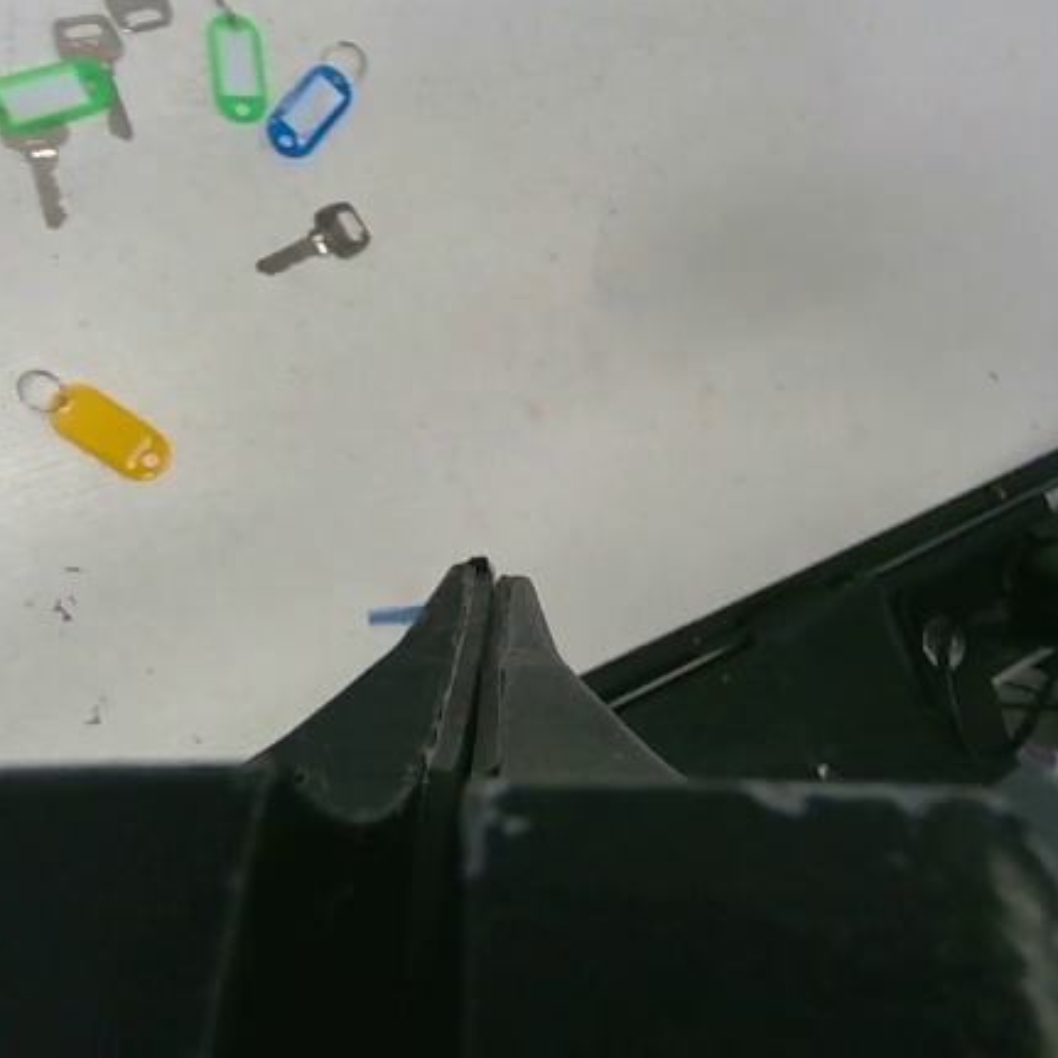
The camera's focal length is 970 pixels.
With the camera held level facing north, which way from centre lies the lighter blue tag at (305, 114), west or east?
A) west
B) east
A)
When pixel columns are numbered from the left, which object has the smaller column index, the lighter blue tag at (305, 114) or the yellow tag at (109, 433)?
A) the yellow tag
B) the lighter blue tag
A)
